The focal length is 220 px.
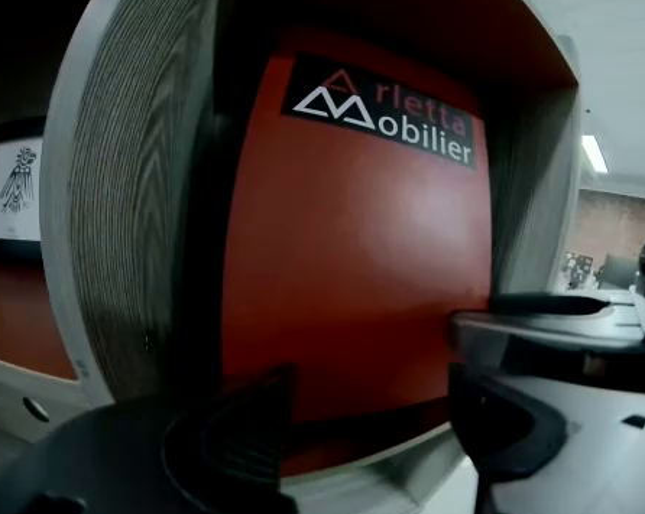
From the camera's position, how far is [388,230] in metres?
0.117

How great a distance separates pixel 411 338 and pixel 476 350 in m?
0.039

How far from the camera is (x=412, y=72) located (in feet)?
0.400

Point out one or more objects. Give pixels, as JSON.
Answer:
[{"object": "grey divider", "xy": [127, 208]}]

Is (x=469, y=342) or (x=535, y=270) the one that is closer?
(x=469, y=342)

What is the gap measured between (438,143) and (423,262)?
0.083 m

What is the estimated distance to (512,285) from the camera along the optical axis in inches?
5.72

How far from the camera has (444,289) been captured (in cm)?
12.3

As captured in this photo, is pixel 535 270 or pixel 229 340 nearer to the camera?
pixel 229 340

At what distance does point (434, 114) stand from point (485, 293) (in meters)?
0.137

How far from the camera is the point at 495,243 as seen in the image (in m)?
0.165

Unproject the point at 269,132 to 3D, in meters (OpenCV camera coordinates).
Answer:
(-0.029, -0.064, 0.107)

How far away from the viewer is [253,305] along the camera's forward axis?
0.345 ft

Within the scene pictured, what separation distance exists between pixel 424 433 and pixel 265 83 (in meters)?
0.227

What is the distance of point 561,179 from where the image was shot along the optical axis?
10.1 cm

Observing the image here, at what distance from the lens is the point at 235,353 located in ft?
0.338

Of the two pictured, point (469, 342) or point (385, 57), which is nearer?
point (469, 342)

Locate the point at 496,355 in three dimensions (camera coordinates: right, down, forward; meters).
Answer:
(0.080, 0.048, 0.077)
